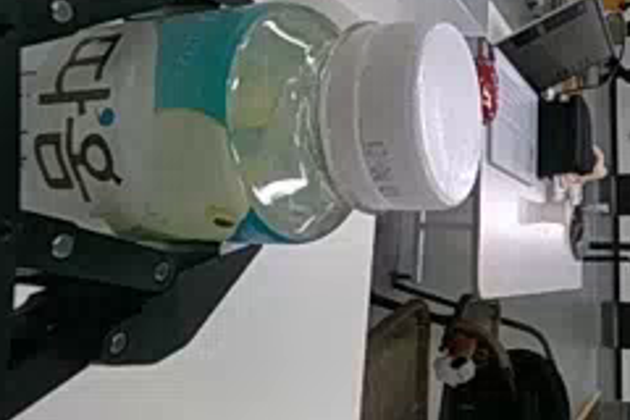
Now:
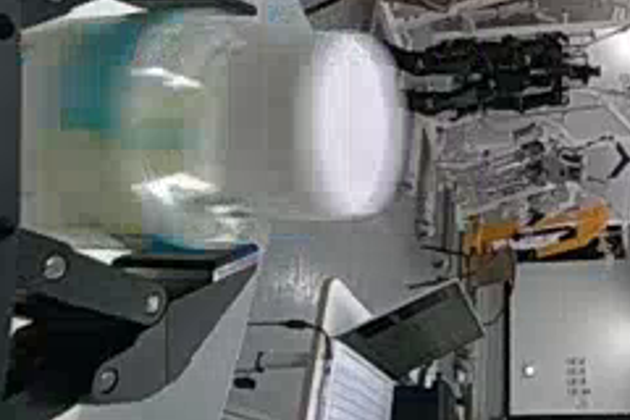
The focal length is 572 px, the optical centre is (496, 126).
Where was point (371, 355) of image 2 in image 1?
[520, 65]
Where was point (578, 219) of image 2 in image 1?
out of view
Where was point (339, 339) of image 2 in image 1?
[497, 47]
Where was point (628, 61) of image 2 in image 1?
out of view
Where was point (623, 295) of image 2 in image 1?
out of view
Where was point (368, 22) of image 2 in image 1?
out of view
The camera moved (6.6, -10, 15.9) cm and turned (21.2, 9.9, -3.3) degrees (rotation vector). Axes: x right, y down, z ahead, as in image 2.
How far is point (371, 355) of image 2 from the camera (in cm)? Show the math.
Same point in image 1: (520, 65)
Lens distortion: small
Without the rotation = (520, 65) rotated by (-21.2, -9.9, 3.3) degrees = (416, 280)
Shift in y = 280 − 355 = -75 px
Pixels from centre = 280 − 126 = 154 px
Depth = (focal length × move down − pixels from centre × move ahead) ÷ shift = (572 × (-10) − 154 × 15.9) ÷ (-75) = (-5720 − 2448.6) ÷ (-75) = -8168.6 ÷ (-75) = 108.9 cm
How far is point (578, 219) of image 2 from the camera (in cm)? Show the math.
Same point in image 1: out of view, so can't triangulate
Depth ≈ 616.5 cm
